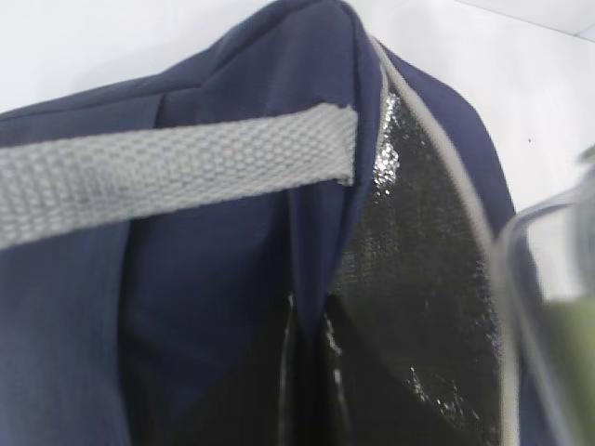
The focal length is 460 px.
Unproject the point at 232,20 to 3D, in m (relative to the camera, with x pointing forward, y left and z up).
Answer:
(0.399, 0.056, 0.162)

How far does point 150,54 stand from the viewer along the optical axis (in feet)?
1.162

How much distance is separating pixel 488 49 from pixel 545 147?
14.1 centimetres

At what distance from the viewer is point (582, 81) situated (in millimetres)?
660

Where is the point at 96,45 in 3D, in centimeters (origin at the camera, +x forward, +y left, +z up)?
(33.6, 14.7, 11.9)

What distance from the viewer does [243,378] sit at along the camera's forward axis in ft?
0.258

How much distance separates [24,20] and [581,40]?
0.726 metres

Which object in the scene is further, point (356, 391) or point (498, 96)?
point (498, 96)

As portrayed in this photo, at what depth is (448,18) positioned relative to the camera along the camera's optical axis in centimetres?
55.1

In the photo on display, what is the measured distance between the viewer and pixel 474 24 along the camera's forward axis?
572 millimetres

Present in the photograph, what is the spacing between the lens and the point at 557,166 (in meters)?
0.579

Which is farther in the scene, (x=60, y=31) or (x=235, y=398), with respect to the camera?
(x=60, y=31)

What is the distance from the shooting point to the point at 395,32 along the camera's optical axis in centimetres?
50.0

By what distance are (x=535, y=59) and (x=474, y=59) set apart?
0.414 ft

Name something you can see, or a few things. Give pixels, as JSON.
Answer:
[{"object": "grey strap handle", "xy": [177, 171]}]

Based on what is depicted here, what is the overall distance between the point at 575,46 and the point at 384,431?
0.775m

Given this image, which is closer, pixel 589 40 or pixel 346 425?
pixel 346 425

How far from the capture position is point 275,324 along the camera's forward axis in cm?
9.8
